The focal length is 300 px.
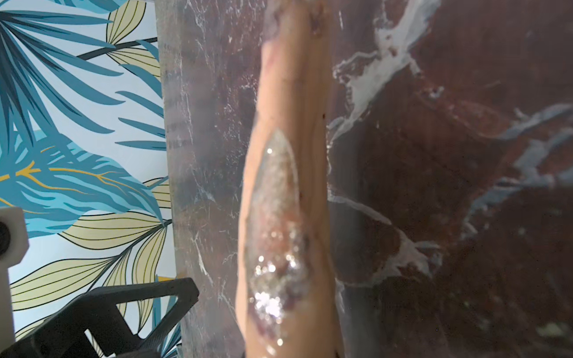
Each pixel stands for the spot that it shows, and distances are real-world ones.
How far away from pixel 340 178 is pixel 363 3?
0.070m

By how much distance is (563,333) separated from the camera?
0.240 feet

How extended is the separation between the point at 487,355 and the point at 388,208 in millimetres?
53

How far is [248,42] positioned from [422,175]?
168mm

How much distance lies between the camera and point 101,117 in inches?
23.60

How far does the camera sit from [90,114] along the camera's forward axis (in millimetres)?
589

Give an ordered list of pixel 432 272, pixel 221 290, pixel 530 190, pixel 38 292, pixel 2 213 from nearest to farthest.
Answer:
pixel 530 190, pixel 432 272, pixel 2 213, pixel 221 290, pixel 38 292

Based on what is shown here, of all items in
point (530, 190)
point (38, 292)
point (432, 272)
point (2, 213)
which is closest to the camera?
point (530, 190)

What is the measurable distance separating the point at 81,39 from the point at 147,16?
137mm

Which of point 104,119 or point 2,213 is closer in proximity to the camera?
point 2,213

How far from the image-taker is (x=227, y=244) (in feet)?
0.988

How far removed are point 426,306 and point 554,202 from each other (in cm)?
5.3

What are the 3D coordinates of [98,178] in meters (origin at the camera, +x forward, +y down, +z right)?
(0.597, -0.001, -0.376)

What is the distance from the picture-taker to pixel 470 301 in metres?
0.093

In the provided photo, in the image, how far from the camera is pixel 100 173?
59.9 centimetres

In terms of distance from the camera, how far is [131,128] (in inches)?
24.64

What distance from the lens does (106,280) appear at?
1.988 feet

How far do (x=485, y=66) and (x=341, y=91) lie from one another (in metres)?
0.062

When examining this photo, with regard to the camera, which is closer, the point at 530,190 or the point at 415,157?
the point at 530,190

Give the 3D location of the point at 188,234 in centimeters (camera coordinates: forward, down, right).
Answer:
(46.9, 8.2, -15.5)

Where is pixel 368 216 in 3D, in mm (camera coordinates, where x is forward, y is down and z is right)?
(128, 15, 36)

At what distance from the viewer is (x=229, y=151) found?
0.902 ft

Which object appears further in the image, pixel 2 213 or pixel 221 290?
pixel 221 290
